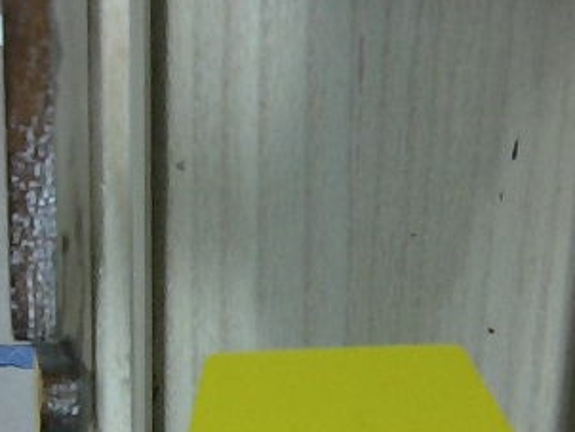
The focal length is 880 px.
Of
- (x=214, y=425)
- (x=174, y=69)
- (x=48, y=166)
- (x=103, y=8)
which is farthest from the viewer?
(x=174, y=69)

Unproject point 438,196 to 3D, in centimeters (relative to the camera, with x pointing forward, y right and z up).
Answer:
(24.4, 4.2, 0.5)

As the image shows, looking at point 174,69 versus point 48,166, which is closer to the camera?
point 48,166

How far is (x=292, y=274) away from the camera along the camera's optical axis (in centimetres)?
24.6

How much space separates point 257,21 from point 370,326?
9.0 cm

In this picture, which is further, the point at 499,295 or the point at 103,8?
the point at 499,295

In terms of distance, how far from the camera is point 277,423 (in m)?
0.14

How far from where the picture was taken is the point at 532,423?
0.26 metres

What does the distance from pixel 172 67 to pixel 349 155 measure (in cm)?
5.3

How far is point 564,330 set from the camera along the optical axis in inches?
9.98

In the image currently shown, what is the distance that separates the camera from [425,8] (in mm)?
234

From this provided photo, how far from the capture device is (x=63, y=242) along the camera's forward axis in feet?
0.58

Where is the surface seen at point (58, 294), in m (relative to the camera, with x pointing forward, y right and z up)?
(0.175, -0.046, -0.016)

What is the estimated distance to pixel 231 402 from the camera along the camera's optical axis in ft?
0.48

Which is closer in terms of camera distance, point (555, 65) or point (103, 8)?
point (103, 8)

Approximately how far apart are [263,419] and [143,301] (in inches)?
3.70

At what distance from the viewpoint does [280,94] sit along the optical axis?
23.7cm

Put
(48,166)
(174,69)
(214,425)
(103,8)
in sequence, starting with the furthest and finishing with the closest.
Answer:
(174,69)
(103,8)
(48,166)
(214,425)

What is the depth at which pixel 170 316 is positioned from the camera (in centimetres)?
24.6

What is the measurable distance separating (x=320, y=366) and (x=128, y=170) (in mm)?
70

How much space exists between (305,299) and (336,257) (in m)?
0.01

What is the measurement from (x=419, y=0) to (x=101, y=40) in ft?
0.29

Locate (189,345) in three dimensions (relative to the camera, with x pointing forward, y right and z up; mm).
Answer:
(248, -28, -37)
